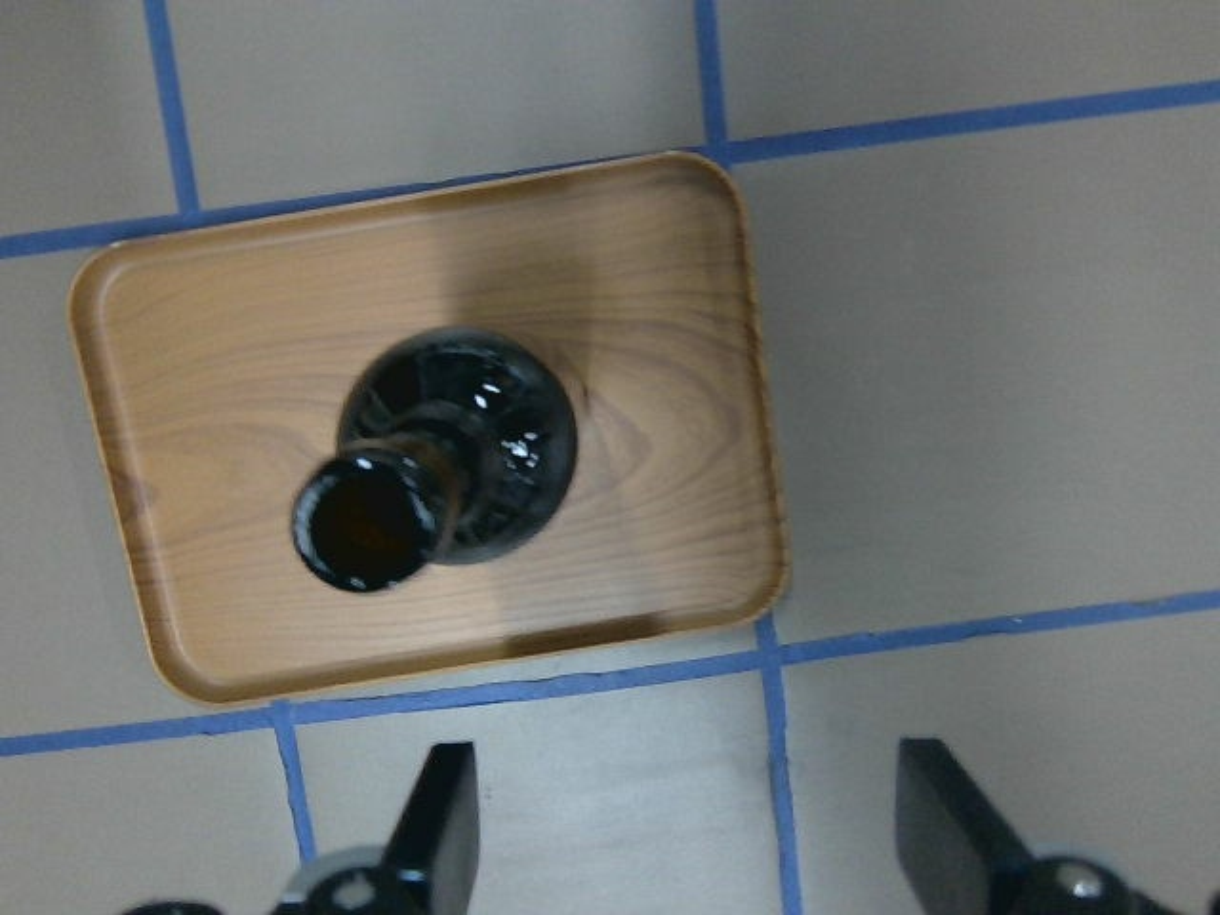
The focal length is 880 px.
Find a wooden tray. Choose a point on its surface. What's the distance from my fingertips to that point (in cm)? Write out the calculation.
Where the fingertips would meet: at (683, 777), depth ≈ 16.0 cm
Wooden tray: at (225, 338), depth ≈ 40.8 cm
Forward = object depth − fingertip depth = 40.8 − 16.0 = 24.8 cm
Right of the fingertips ≈ -19.4 cm
Down from the fingertips ≈ -11.3 cm
Distance = √(forward² + right² + down²) = √(24.8² + (-19.4)² + (-11.3)²) = 33.5 cm
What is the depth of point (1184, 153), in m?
0.402
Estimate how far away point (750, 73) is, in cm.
39.5
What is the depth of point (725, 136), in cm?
39.9
